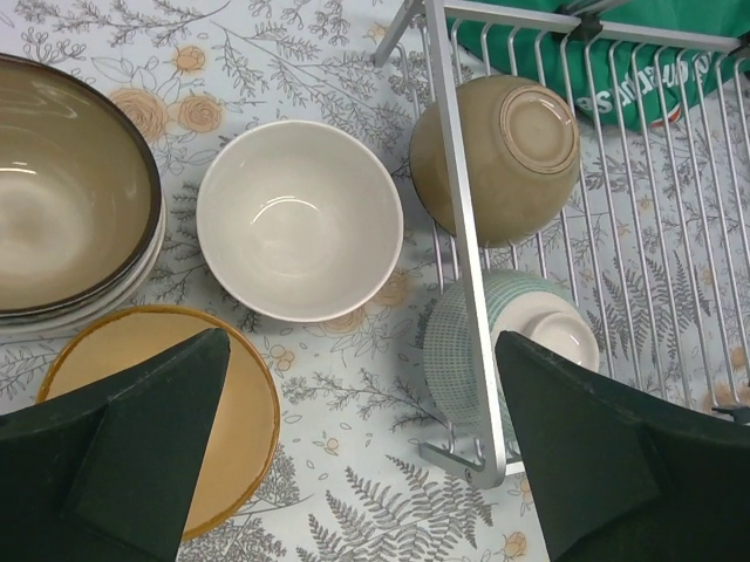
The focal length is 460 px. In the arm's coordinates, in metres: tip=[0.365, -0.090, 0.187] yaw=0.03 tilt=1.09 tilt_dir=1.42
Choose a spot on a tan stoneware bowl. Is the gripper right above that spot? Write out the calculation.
Tan stoneware bowl: pixel (498, 153)
Going straight down, the gripper lands at: (284, 356)
Gap right in the picture: about 0.096 m
Gap up in the picture: about 0.108 m
Picture right, in the arm's axes = (cos(yaw), sin(yaw)) = (cos(0.03), sin(0.03)) = (1.000, 0.030)
Picture up, in the arm's axes = (-sin(yaw), cos(yaw)) = (-0.030, 1.000)
Move = gap right * picture right + gap up * picture up = 0.096 * (1.000, 0.030) + 0.108 * (-0.030, 1.000) = (0.093, 0.111) m
Target = tip + move = (0.365, -0.090) + (0.093, 0.111) = (0.458, 0.021) m
Distance to move = sqrt(0.093^2 + 0.111^2) = 0.145 m
Lined up (within 0.02 m)? 0.145 >= 0.02, so no
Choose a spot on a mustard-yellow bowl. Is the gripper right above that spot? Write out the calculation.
Mustard-yellow bowl: pixel (249, 434)
Going straight down, the gripper lands at: (284, 356)
Gap right in the picture: about -0.025 m
Gap up in the picture: about -0.041 m
Picture right, in the arm's axes = (cos(yaw), sin(yaw)) = (cos(0.03), sin(0.03)) = (1.000, 0.030)
Picture up, in the arm's axes = (-sin(yaw), cos(yaw)) = (-0.030, 1.000)
Move = gap right * picture right + gap up * picture up = -0.025 * (1.000, 0.030) + (-0.041) * (-0.030, 1.000) = (-0.024, -0.042) m
Target = tip + move = (0.365, -0.090) + (-0.024, -0.042) = (0.341, -0.132) m
Distance to move = sqrt((-0.024)^2 + (-0.042)^2) = 0.048 m
Lined up (within 0.02 m)? 0.048 >= 0.02, so no
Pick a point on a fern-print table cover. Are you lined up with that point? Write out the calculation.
Fern-print table cover: pixel (353, 515)
Going straight down, the gripper lands at: (284, 356)
Gap right in the picture: about 0.050 m
Gap up in the picture: about -0.104 m
Picture right, in the arm's axes = (cos(yaw), sin(yaw)) = (cos(0.03), sin(0.03)) = (1.000, 0.030)
Picture up, in the arm's axes = (-sin(yaw), cos(yaw)) = (-0.030, 1.000)
Move = gap right * picture right + gap up * picture up = 0.050 * (1.000, 0.030) + (-0.104) * (-0.030, 1.000) = (0.053, -0.102) m
Target = tip + move = (0.365, -0.090) + (0.053, -0.102) = (0.418, -0.192) m
Distance to move = sqrt(0.053^2 + (-0.102)^2) = 0.115 m
Lined up (within 0.02 m)? 0.115 >= 0.02, so no
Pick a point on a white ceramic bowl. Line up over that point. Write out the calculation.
White ceramic bowl: pixel (299, 218)
Going straight down, the gripper lands at: (284, 356)
Gap right in the picture: about 0.005 m
Gap up in the picture: about 0.091 m
Picture right, in the arm's axes = (cos(yaw), sin(yaw)) = (cos(0.03), sin(0.03)) = (1.000, 0.030)
Picture up, in the arm's axes = (-sin(yaw), cos(yaw)) = (-0.030, 1.000)
Move = gap right * picture right + gap up * picture up = 0.005 * (1.000, 0.030) + 0.091 * (-0.030, 1.000) = (0.002, 0.091) m
Target = tip + move = (0.365, -0.090) + (0.002, 0.091) = (0.367, 0.001) m
Distance to move = sqrt(0.002^2 + 0.091^2) = 0.091 m
Lined up before the move (within 0.02 m)? 0.091 >= 0.02, so no
